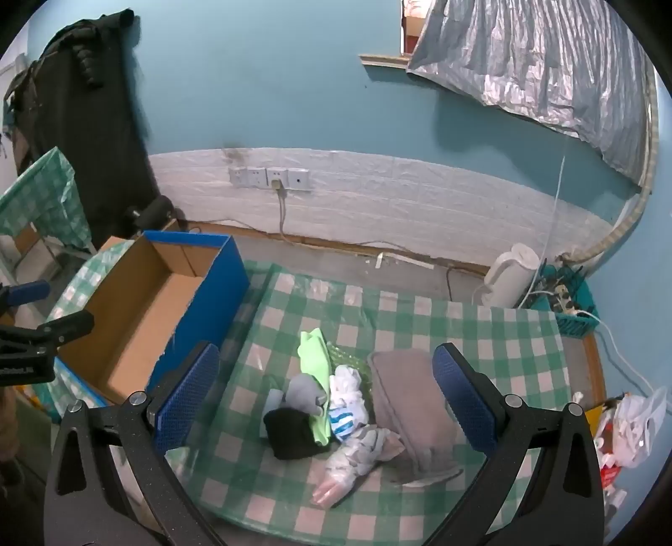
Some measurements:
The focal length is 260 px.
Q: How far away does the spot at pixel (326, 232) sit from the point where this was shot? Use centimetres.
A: 105 cm
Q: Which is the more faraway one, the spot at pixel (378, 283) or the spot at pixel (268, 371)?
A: the spot at pixel (378, 283)
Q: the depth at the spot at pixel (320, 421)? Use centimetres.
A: 28 cm
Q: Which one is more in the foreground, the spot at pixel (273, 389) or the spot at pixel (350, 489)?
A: the spot at pixel (350, 489)
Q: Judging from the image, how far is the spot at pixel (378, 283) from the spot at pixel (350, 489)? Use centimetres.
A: 78 cm
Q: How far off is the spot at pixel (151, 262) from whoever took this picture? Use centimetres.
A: 47 cm
